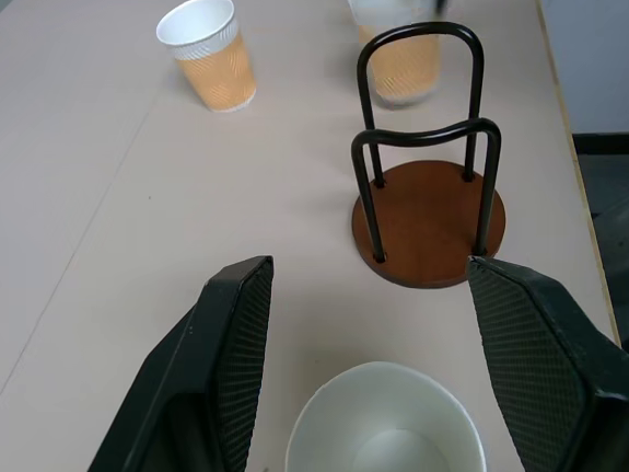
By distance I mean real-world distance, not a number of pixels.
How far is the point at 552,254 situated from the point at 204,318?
262 millimetres

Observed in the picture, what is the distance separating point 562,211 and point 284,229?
0.642ft

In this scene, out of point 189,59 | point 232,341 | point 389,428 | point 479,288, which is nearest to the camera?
point 232,341

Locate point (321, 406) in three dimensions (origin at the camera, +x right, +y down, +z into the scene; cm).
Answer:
(0.3, 7.4, 18.5)

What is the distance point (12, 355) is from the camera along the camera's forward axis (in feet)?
1.078

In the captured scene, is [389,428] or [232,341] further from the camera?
[389,428]

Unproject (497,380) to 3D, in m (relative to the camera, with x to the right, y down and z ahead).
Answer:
(0.038, 0.030, 0.088)

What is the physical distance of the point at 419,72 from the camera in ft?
1.123

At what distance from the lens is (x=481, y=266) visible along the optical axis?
0.320 feet

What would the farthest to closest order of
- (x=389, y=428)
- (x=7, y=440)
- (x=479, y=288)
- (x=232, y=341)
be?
(x=7, y=440) → (x=389, y=428) → (x=479, y=288) → (x=232, y=341)

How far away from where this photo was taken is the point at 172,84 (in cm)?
47.3

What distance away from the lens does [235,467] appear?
0.072 meters

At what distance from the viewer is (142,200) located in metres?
0.385

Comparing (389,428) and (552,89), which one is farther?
(552,89)

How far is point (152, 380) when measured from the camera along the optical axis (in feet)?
0.210

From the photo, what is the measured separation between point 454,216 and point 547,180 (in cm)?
7.5

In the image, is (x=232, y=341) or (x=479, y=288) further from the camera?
(x=479, y=288)

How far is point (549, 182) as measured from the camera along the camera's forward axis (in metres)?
0.300

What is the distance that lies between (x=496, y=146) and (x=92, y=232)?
335 mm

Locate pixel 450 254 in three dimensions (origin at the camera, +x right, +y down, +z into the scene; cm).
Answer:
(8.8, 1.2, 27.9)

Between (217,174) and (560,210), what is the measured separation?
10.70 inches

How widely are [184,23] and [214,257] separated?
0.747ft

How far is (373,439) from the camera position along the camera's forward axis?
0.766ft
